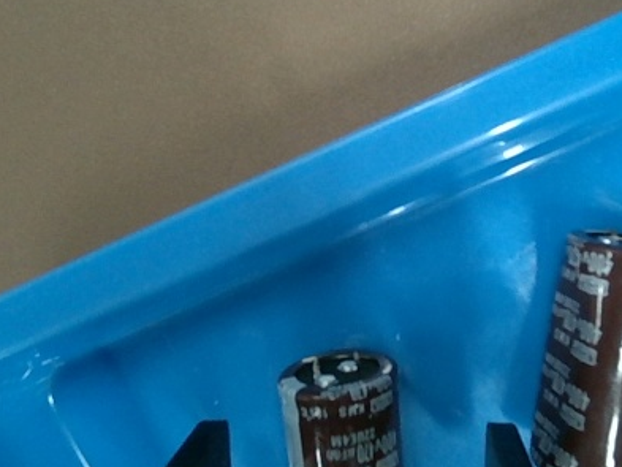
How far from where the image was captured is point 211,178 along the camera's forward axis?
16.9 cm

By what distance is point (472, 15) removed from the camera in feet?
0.500

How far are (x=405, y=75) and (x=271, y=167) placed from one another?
0.043m

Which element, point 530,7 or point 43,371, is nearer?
point 530,7

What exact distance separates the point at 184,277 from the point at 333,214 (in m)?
0.036

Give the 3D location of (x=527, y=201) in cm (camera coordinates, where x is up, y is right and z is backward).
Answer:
(0.8, 5.6, -15.4)

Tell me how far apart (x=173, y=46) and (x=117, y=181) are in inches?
1.53

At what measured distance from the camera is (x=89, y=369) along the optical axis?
0.179 m

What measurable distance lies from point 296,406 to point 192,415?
48 mm

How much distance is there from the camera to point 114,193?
17.4 centimetres

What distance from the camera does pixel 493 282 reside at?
159 mm

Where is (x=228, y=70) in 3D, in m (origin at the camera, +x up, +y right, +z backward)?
(0.042, -0.021, -0.164)

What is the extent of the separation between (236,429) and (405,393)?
4.9 centimetres

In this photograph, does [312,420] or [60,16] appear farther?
[60,16]

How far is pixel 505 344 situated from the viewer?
0.530 ft

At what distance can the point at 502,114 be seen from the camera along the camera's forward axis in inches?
4.88

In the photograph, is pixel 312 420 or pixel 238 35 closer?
pixel 312 420

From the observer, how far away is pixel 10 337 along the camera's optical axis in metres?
0.150

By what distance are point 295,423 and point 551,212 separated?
0.273ft

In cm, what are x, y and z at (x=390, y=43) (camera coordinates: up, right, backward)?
(4.9, 2.1, -15.7)

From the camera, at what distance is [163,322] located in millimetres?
174
